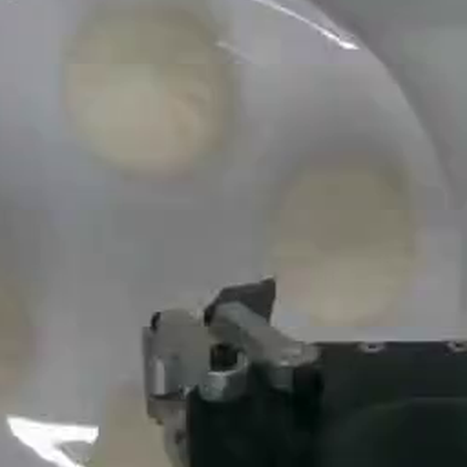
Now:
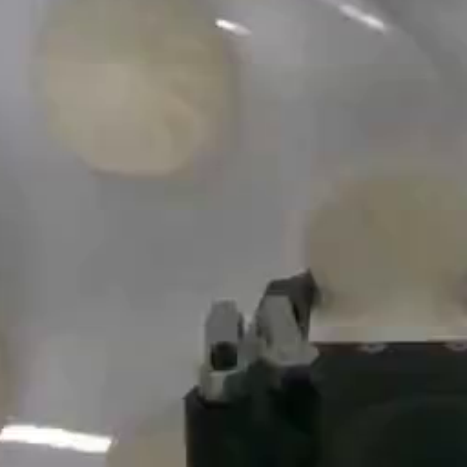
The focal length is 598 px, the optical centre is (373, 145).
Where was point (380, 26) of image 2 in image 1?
[353, 48]
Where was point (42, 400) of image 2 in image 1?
[59, 358]
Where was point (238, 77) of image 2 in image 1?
[234, 88]
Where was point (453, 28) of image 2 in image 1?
[417, 52]
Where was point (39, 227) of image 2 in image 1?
[61, 210]
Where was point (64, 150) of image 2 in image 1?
[85, 145]
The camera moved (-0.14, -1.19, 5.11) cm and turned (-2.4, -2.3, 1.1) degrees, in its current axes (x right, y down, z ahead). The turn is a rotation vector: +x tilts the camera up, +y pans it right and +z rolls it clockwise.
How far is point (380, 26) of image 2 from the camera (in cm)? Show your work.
Match in image 1: (353, 48)
Lens distortion: small
With the camera's turn undone = (353, 48) rotated by (2.4, 2.3, -1.1) degrees = (375, 22)
Shift in x = 375 - 380 = -5 px, too small to triangulate
Estimated depth ≈ 27.1 cm
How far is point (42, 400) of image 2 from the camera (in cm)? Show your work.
Match in image 1: (59, 358)
Lens distortion: small
With the camera's turn undone = (59, 358) rotated by (2.4, 2.3, -1.1) degrees = (97, 332)
Shift in y = 332 - 400 = -68 px
Pixels from centre = 332 - 145 = 187 px
Depth = (focal length · move down - pixels from centre · move ahead) / shift = (598 · (-1.19) - 187 · 5.11) / (-68) = (-711.62 - 955.57) / (-68) = -1667.19 / (-68) = 24.5 cm
